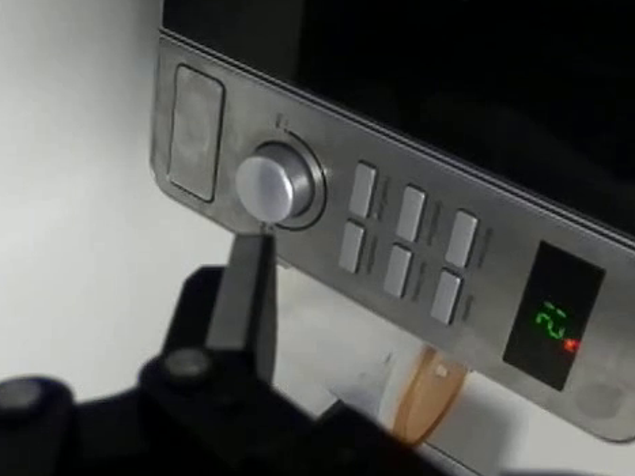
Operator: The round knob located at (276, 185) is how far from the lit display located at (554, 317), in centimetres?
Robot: 11.3 centimetres or so.
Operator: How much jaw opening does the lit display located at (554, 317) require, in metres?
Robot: Roughly 0.022 metres.
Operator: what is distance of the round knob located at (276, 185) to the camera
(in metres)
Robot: Looks like 0.371 metres.
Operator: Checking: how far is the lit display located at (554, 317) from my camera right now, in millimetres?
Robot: It's 327 millimetres away.
